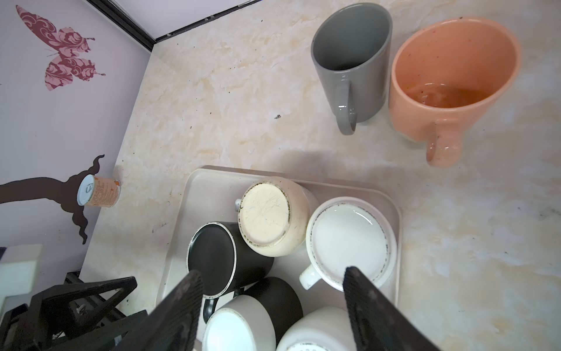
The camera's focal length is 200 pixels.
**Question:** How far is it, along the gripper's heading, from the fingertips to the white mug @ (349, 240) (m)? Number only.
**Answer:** 0.074

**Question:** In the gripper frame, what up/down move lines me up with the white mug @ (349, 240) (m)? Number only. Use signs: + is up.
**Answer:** -0.054

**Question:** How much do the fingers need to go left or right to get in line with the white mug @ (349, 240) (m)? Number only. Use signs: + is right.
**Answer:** 0.075

